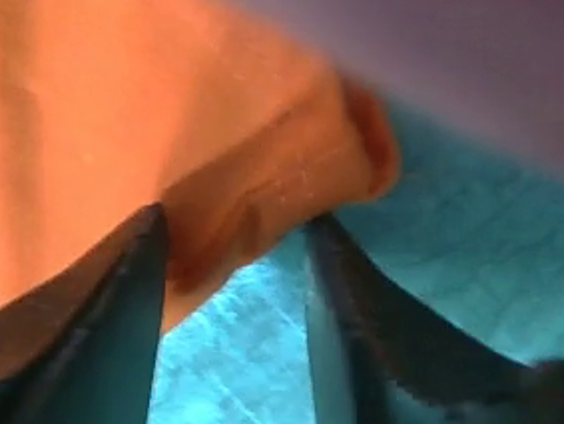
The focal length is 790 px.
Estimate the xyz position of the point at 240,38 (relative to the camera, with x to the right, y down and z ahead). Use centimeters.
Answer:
(-0.7, -3.0, 13.5)

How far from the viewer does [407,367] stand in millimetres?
79

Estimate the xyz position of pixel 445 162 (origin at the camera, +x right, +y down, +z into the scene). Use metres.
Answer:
(0.030, -0.009, 0.143)

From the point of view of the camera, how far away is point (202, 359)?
6.69 inches

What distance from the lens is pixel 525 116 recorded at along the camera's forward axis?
130 mm

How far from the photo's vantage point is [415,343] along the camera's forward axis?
87 mm

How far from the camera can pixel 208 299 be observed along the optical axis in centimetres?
16.1

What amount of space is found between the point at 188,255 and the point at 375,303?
0.061 meters

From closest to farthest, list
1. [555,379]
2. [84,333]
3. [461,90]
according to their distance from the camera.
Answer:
[555,379]
[84,333]
[461,90]

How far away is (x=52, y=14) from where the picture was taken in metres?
0.141

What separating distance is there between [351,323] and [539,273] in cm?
6.9

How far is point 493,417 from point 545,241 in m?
0.113

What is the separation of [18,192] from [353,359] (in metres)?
0.097

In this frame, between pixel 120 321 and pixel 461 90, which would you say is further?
pixel 461 90

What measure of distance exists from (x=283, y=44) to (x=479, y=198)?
0.046 m

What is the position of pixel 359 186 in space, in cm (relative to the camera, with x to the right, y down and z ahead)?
(1.4, -0.5, 14.1)

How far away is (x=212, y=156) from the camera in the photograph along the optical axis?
145 mm

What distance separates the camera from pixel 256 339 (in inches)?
6.53

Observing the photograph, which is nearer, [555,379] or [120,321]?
[555,379]

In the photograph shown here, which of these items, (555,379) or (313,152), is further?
(313,152)

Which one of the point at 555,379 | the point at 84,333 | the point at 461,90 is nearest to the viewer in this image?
the point at 555,379

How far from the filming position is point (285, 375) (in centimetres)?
16.8

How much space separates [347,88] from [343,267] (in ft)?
0.118
